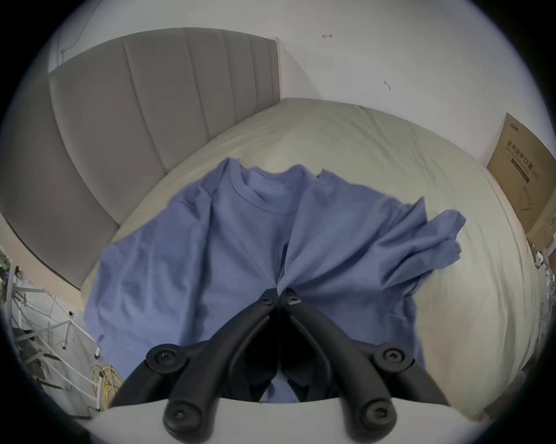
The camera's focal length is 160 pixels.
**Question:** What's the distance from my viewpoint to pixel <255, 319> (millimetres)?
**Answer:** I'd estimate 71 mm.

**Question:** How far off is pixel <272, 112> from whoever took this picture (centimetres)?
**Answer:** Its depth is about 53.7 cm.

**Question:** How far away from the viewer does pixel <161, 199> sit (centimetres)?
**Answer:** I'd estimate 25.3 cm.

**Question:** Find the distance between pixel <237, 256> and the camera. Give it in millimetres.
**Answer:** Maybe 176 mm.

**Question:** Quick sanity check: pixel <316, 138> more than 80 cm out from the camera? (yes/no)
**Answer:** no

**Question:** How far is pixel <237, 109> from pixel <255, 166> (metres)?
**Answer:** Best guess: 0.334 m.

